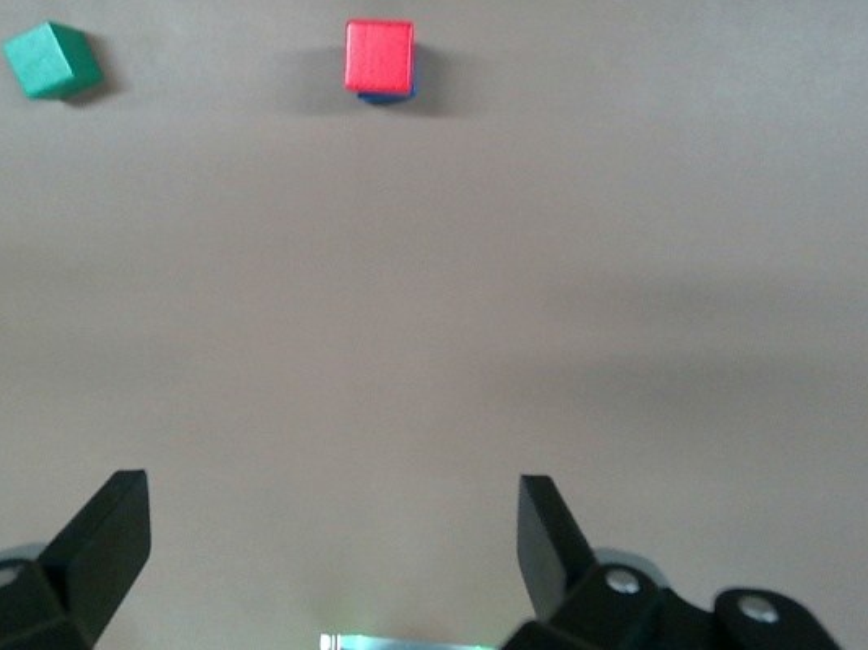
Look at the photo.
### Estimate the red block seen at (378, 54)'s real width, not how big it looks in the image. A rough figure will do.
5 cm

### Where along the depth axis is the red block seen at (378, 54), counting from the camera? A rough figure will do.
46 cm

